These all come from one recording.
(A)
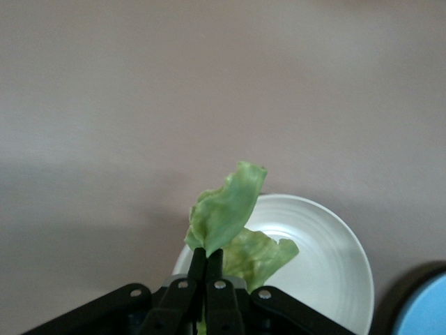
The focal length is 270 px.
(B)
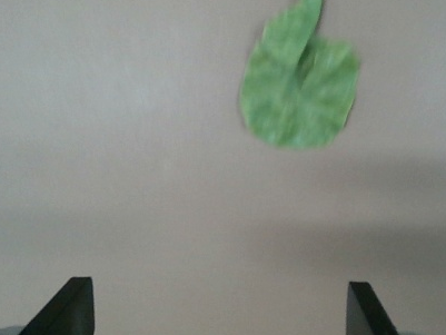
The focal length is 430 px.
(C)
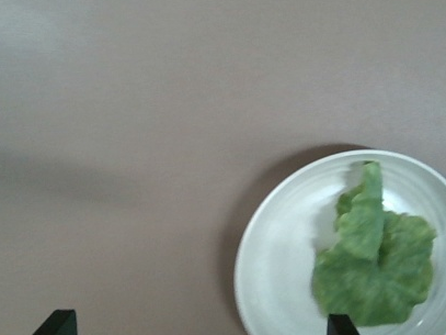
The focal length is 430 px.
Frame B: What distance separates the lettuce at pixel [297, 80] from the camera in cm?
38.7
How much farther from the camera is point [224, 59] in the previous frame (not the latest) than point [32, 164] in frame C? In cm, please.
7.0
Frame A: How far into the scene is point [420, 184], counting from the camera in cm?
30.3
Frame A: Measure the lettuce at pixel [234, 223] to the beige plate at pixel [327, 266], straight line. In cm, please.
17.2
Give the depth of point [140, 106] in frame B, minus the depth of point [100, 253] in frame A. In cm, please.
15.3
